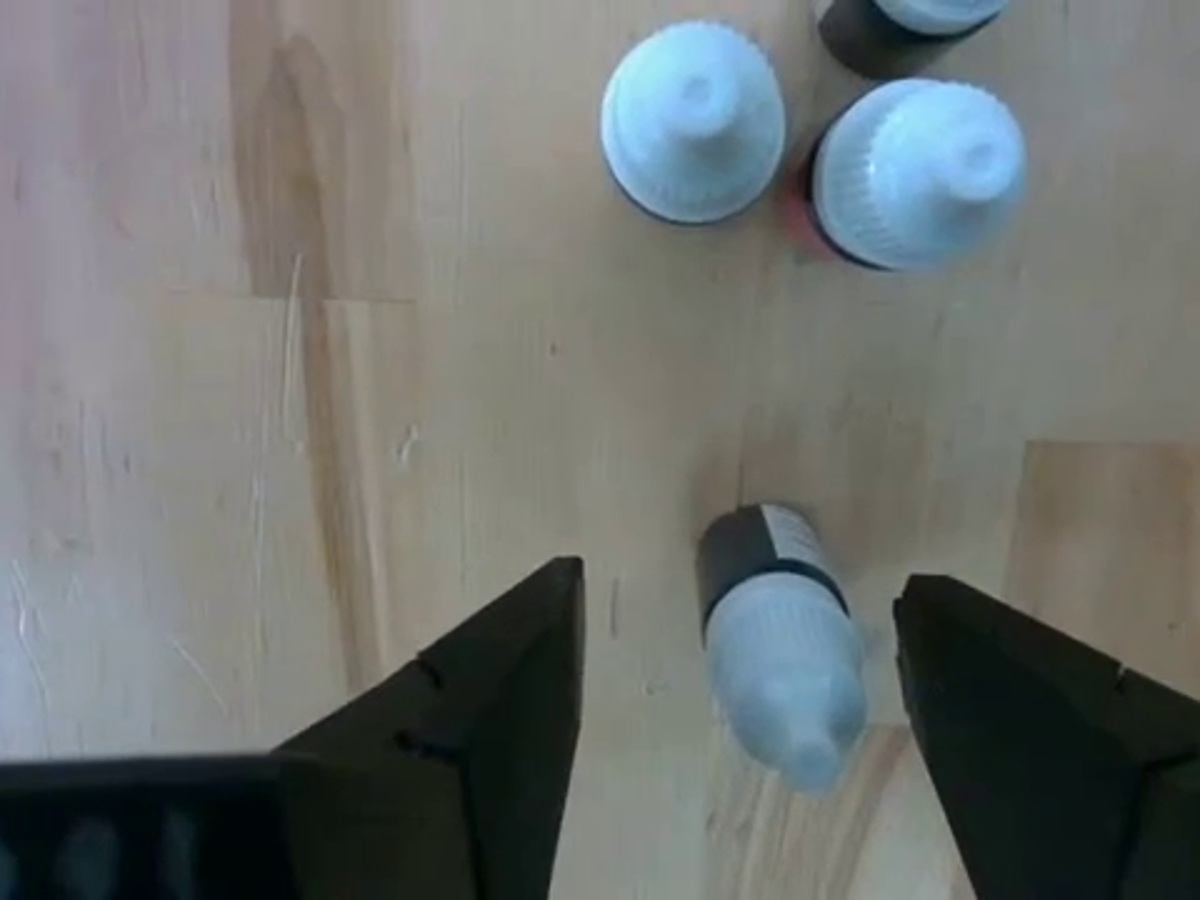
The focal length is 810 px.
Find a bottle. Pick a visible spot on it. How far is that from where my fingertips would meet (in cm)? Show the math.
Where the fingertips would meet: at (752, 599), depth ≈ 11.0 cm
Bottle: at (696, 113), depth ≈ 6.2 cm
Forward = object depth − fingertip depth = 6.2 − 11.0 = -4.8 cm
Right of the fingertips ≈ -0.9 cm
Down from the fingertips ≈ -4.5 cm
Straight-line distance = √(forward² + right² + down²) = √((-4.8)² + (-0.9)² + (-4.5)²) = 6.6 cm
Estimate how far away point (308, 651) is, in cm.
12.5
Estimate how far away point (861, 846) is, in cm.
13.7
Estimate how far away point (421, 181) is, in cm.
10.7
